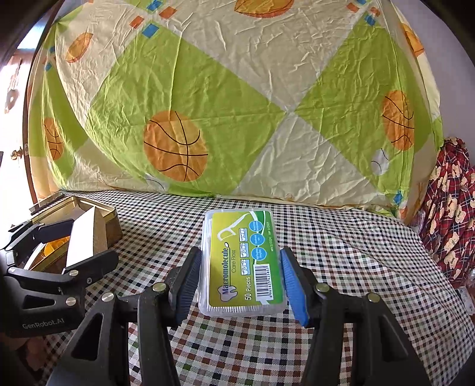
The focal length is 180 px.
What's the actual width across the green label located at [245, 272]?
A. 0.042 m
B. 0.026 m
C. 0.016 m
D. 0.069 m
A. 0.042 m
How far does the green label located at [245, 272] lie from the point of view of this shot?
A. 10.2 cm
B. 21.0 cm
A. 10.2 cm
